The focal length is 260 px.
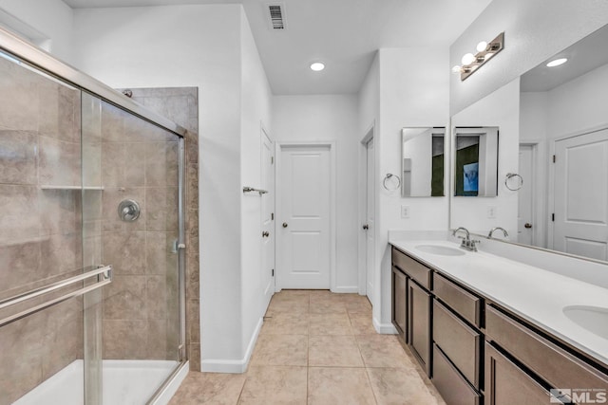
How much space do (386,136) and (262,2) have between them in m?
1.47

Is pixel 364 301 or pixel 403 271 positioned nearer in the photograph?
pixel 403 271

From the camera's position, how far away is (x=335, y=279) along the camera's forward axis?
3.57 m

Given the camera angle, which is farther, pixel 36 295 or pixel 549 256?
pixel 549 256

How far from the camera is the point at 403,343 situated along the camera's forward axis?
90.1 inches

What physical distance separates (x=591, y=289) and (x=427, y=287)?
29.5 inches

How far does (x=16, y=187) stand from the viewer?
4.36 ft

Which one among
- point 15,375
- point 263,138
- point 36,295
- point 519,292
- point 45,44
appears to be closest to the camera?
point 36,295

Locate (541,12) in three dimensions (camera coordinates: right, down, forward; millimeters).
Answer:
(1417, -1131, 1563)

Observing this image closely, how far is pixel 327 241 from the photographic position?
3.63 m

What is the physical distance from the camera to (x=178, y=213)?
191 centimetres

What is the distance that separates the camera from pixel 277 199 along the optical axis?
3.56 m

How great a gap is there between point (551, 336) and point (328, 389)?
1.39 metres

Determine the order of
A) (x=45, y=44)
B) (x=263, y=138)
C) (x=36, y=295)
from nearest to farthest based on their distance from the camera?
(x=36, y=295) → (x=45, y=44) → (x=263, y=138)

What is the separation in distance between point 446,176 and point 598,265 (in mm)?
1328

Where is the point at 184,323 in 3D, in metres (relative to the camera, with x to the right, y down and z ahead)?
(-0.88, 0.89, 1.93)

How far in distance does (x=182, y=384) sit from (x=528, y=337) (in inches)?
79.2

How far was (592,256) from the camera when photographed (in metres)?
1.27

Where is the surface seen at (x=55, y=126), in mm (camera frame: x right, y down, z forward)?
(-1321, -404, 1396)

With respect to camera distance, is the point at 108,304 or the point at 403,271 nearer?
the point at 108,304

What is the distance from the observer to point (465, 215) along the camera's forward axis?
2252mm

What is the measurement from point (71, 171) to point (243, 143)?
102cm

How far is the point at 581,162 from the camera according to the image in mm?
1305
